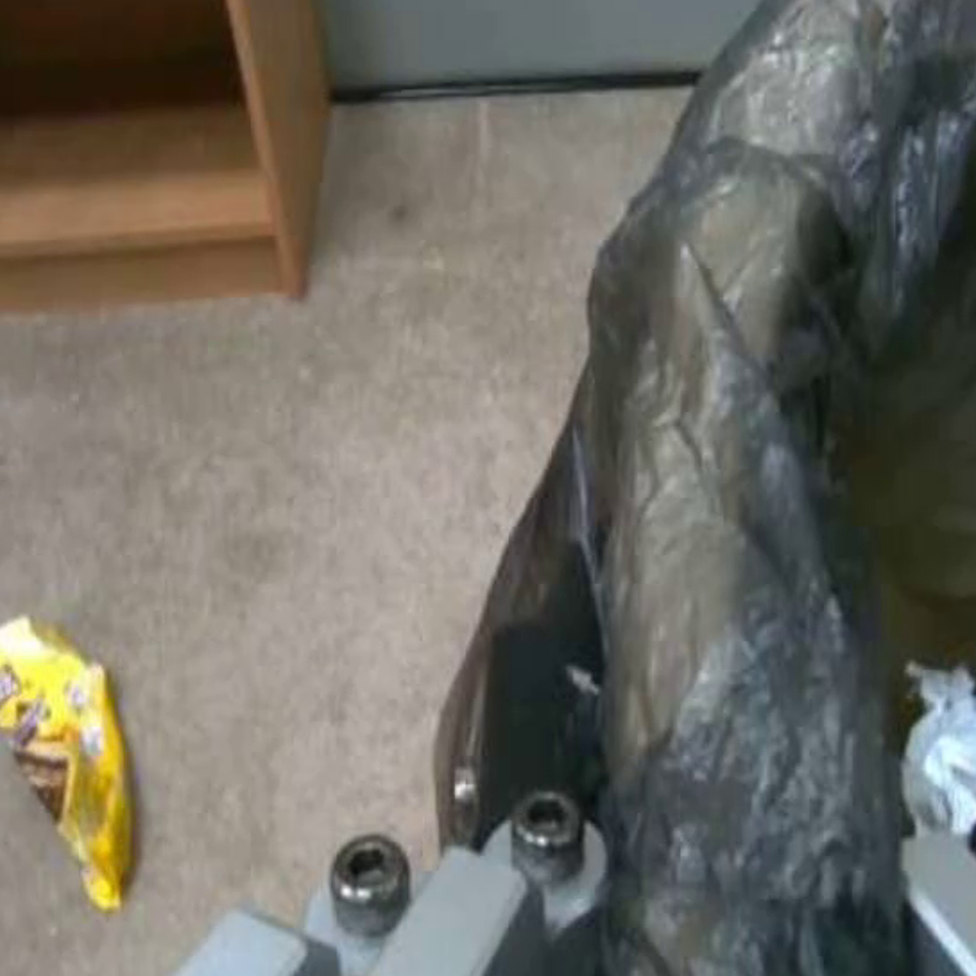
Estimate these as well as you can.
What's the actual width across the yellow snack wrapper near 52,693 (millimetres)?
Around 72 millimetres, I'd say.
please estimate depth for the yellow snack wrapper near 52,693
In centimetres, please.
I'd say 62.3 centimetres.
